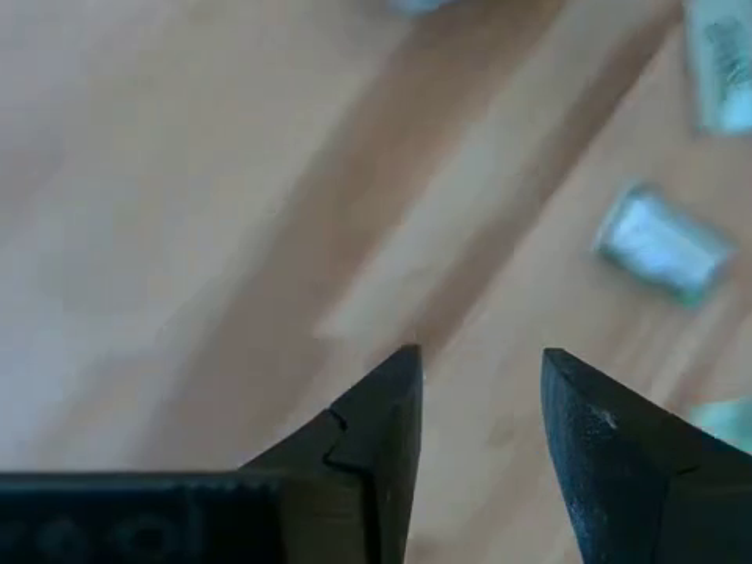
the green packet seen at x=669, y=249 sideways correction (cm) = 8.5 to the right
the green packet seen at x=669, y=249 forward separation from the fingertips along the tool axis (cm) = 10.9
